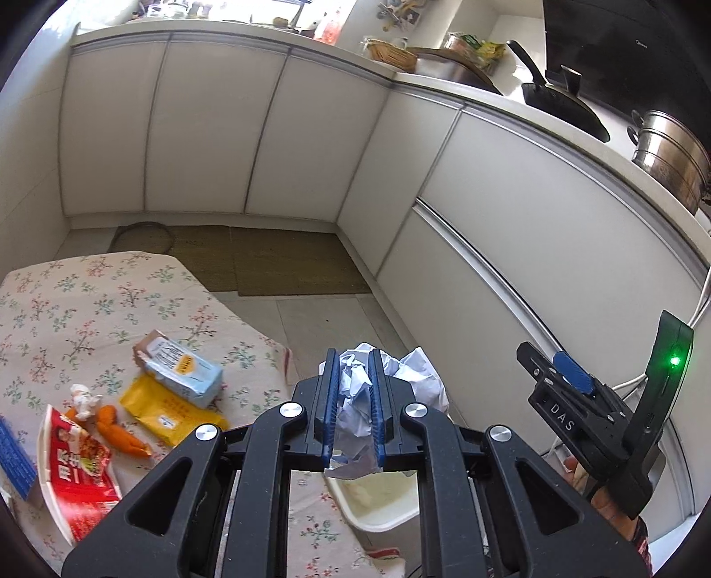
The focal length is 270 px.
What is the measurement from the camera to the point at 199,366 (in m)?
0.283

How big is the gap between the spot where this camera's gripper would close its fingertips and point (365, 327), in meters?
0.756

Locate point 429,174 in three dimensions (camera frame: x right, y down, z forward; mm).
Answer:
(209, -330, 704)

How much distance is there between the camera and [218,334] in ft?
1.198

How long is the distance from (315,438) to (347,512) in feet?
0.897

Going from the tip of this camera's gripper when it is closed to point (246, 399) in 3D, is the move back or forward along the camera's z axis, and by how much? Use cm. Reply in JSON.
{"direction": "forward", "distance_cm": 18.0}

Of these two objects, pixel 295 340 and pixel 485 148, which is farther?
pixel 295 340

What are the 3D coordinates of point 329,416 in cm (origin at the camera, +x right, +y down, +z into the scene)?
(-0.8, 3.8, 7.8)

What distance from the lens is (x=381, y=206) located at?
897 millimetres

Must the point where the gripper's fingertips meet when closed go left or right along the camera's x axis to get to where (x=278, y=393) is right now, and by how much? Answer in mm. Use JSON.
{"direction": "left", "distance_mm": 102}

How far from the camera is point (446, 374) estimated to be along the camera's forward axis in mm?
672

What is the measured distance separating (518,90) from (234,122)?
3.979 ft

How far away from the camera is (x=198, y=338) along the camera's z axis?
0.346 meters

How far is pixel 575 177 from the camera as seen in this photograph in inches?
14.31

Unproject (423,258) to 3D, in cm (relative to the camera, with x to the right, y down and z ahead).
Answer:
(18.8, -9.1, 74.3)

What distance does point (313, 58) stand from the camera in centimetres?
64.0

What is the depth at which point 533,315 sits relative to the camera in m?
0.465

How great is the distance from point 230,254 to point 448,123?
0.820 metres

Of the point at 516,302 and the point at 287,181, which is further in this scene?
the point at 287,181

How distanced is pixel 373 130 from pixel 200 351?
0.951 metres

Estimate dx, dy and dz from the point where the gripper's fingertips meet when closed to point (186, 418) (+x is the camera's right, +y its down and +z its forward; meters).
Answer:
(-0.197, 0.114, 0.120)

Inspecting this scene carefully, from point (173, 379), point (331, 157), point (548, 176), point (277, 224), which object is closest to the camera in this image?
point (173, 379)

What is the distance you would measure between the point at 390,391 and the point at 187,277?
444mm

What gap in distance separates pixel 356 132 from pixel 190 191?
64.3 centimetres

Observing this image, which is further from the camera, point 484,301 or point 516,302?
point 484,301

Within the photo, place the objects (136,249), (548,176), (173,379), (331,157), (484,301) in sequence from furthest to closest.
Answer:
1. (331,157)
2. (136,249)
3. (484,301)
4. (548,176)
5. (173,379)

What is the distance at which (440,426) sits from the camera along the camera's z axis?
0.230 ft
